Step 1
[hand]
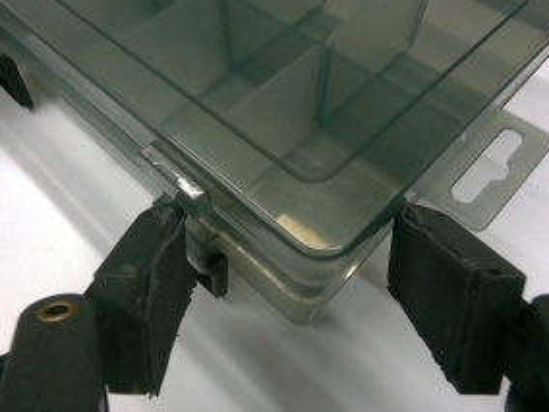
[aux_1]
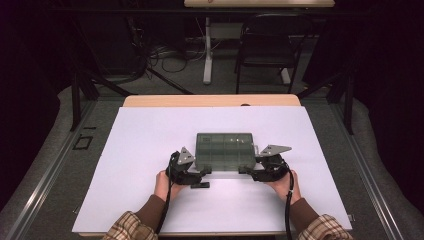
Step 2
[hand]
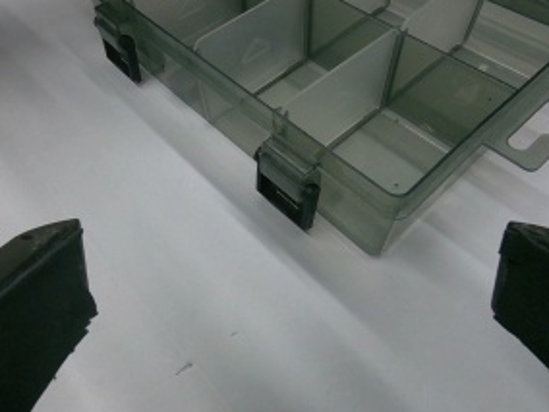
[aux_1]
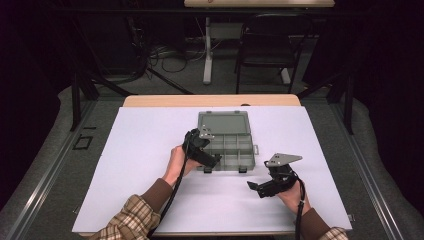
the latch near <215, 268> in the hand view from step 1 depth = 96 mm
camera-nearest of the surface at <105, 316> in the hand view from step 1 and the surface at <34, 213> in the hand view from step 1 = the surface at <105, 316> in the hand view from step 1
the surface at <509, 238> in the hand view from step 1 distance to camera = 144 mm
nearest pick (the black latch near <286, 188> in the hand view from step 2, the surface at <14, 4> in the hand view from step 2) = the black latch near <286, 188> in the hand view from step 2
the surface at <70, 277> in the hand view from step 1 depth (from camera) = 136 mm
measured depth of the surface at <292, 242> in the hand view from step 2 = 158 mm
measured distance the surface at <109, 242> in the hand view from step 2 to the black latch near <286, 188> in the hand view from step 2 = 73 mm
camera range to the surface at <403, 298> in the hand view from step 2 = 146 mm
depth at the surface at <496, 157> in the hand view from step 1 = 123 mm
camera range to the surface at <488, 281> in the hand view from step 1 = 69 mm
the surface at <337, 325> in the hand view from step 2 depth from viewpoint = 141 mm
